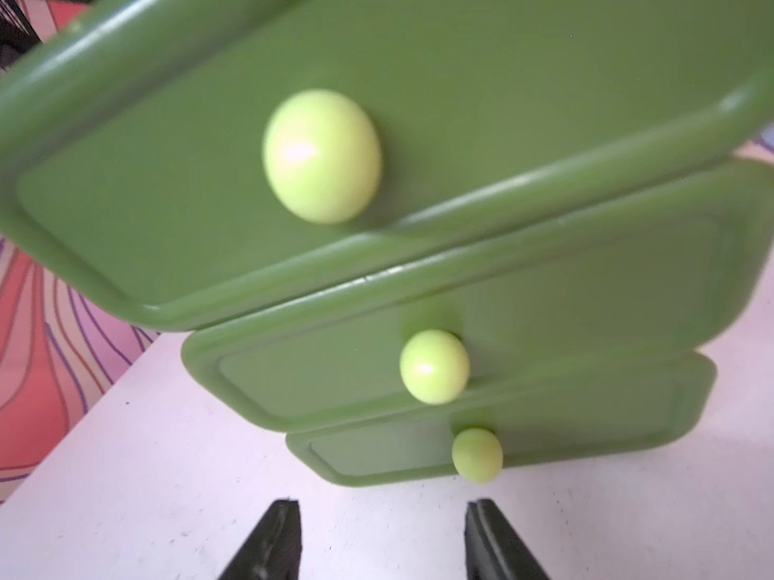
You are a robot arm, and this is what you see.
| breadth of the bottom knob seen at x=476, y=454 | 2.4 centimeters |
